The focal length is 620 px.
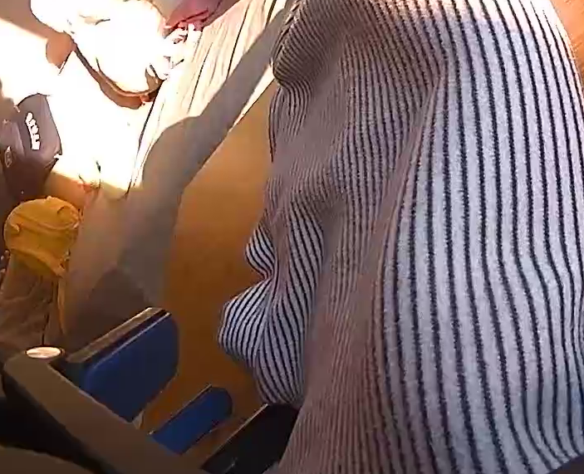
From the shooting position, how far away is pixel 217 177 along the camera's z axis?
517 millimetres

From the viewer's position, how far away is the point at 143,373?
0.115m

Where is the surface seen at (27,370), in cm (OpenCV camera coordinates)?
(-4.1, 2.1, 8.7)

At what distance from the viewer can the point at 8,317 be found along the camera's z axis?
2.270 meters

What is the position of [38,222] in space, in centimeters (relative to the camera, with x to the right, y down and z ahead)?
(-84.8, -3.0, 195.3)

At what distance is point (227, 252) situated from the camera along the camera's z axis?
16.85 inches

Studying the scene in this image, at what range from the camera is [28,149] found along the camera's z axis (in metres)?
1.988

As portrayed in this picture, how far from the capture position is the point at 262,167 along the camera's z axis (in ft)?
1.390

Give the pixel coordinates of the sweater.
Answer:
(439,188)

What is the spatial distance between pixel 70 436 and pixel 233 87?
0.897 m

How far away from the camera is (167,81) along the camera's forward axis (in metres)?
1.387

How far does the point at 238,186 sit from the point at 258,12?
54.3 centimetres

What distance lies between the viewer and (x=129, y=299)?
1557 millimetres

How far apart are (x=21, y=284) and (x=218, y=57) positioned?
154.4 cm
